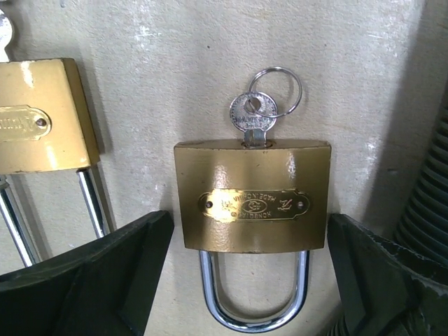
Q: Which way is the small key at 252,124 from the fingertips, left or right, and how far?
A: 0.2 cm right
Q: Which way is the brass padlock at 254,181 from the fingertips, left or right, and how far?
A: 0.3 cm right
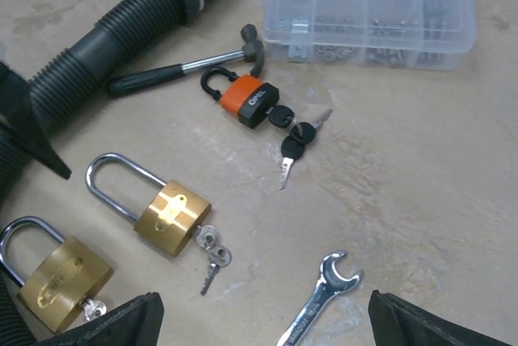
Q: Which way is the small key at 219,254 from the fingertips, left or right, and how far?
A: 4.2 cm left
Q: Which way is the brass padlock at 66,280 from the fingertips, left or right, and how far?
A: 16.8 cm left
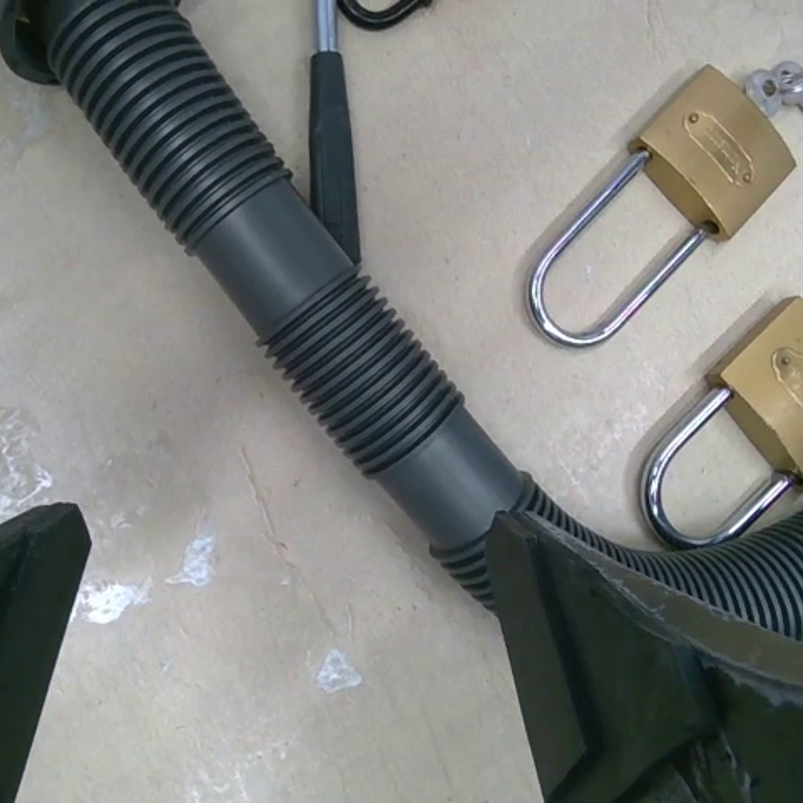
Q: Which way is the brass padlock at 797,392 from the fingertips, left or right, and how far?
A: 20.2 cm right
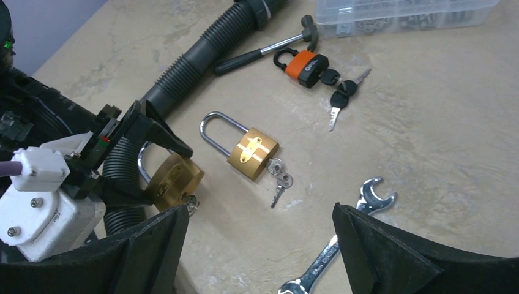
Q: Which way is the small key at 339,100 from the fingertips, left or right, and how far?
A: 10.1 cm right
